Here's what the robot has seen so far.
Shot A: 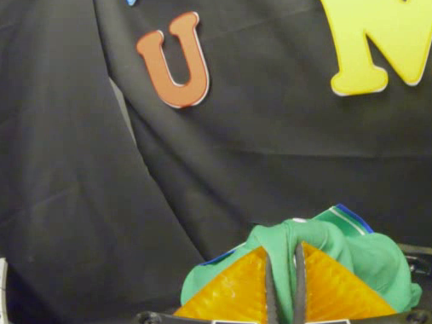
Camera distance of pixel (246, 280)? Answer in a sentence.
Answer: I'd say 108 mm.
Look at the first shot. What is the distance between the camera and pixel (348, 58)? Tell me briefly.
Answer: Maybe 455 mm.
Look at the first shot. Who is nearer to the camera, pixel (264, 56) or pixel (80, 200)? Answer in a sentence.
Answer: Pixel (264, 56) sits closer.
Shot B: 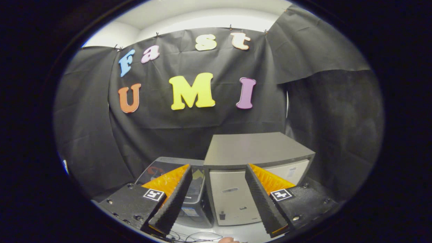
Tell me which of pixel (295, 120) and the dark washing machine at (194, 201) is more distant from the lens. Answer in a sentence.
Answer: Pixel (295, 120) is more distant.
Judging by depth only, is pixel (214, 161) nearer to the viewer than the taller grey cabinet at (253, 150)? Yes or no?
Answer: yes
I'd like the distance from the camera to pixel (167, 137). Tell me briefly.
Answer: Close to 902 mm.
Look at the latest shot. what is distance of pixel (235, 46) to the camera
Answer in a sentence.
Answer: I'd estimate 798 mm.
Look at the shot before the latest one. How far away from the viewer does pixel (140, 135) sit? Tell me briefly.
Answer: Depth: 1105 mm.
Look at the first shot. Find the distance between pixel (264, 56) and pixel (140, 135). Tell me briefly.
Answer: Looks like 685 mm.
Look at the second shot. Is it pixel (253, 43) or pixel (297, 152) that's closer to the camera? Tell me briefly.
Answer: Closer: pixel (297, 152)
